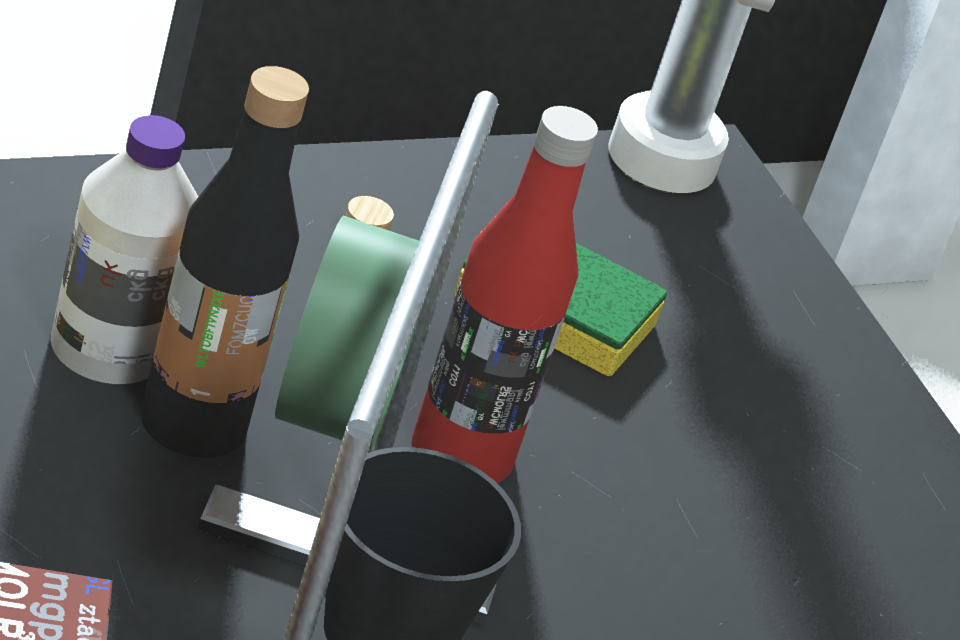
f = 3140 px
What distance is the cup at pixel 421,535 from the camera at (m)? A rough figure will do. Digits only.
1.4
What's the camera's distance to the bottle at pixel 509,307 (m)? A rough figure will do. Digits only.
1.7
Estimate depth: the spot at 561,411. In m, please. A rough figure will do. Digits only.
1.8
Which is closest to the camera between the spot at 765,8 and the spot at 329,553?
spot at 329,553
Is the spot at 722,54 more remote from the camera than the spot at 544,303?
yes
Could you estimate how far the spot at 731,43 is from the camera (m)? A rough figure will do. Digits only.
2.0
Report the depth value at the spot at 99,336. In m, please. A rough figure will do. Digits only.
1.7
